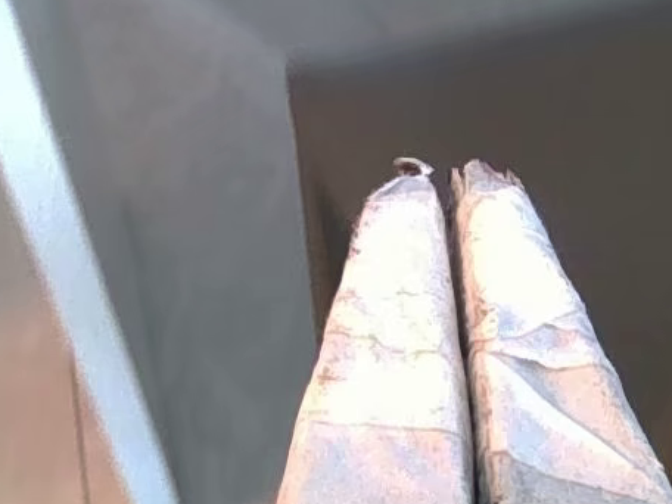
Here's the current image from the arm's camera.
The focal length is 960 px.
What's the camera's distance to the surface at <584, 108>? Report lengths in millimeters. About 526 millimeters.
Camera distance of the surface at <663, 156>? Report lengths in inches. About 19.4 inches.
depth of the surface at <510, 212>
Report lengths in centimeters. About 11.6 centimeters.
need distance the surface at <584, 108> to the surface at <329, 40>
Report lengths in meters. About 1.213 meters.
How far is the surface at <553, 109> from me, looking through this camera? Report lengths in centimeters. About 52.5 centimeters.
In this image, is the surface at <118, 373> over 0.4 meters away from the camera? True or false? True.
